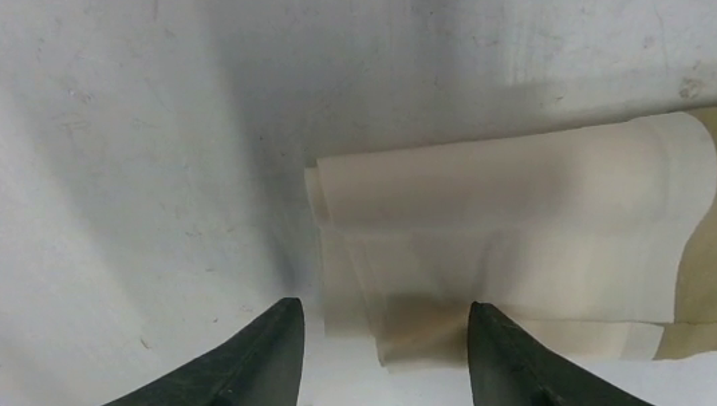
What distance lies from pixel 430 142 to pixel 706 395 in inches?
6.22

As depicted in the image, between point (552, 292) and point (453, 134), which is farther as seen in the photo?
point (552, 292)

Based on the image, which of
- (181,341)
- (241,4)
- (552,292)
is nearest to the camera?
(241,4)

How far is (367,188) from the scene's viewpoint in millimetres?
121

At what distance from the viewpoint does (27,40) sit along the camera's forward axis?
0.10m

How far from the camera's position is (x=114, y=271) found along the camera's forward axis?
145 millimetres

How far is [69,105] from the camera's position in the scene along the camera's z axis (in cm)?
11.4

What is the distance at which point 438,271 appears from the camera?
13.9cm

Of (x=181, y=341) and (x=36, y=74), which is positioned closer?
(x=36, y=74)

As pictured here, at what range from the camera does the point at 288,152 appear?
0.401 ft

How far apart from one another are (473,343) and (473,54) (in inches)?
2.48

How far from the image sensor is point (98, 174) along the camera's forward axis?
0.410 ft

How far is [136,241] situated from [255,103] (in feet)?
0.16

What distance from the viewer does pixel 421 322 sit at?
0.498 ft

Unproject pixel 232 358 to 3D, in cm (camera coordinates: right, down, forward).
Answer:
(-2.1, 2.7, 10.0)

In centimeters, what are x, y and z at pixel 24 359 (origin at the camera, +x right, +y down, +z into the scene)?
(-9.5, 4.5, 16.8)

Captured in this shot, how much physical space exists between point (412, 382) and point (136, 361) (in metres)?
0.08

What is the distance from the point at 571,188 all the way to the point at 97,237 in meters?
0.11

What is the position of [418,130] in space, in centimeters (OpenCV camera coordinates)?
(1.3, -1.5, 12.0)

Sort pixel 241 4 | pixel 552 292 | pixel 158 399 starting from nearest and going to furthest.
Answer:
pixel 158 399 → pixel 241 4 → pixel 552 292

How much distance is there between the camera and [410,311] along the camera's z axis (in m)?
0.15

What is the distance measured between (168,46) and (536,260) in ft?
0.30
